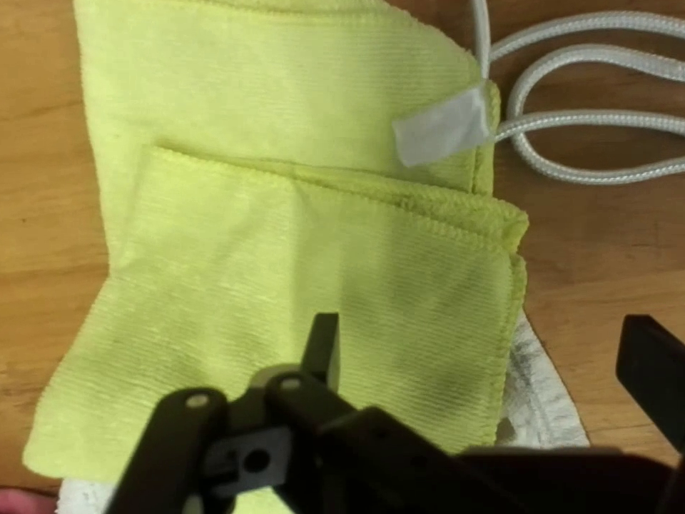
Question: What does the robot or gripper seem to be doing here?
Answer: It seems to be handling or folding cloths on a wooden surface.

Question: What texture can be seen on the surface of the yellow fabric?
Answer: It has fine ribbed lines running across it.

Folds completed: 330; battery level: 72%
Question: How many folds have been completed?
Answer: 330 folds have been completed.

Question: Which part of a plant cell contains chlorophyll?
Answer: The chloroplast.

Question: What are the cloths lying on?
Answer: A wooden surface.

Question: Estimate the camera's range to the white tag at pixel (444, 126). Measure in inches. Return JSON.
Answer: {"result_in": 7.2}

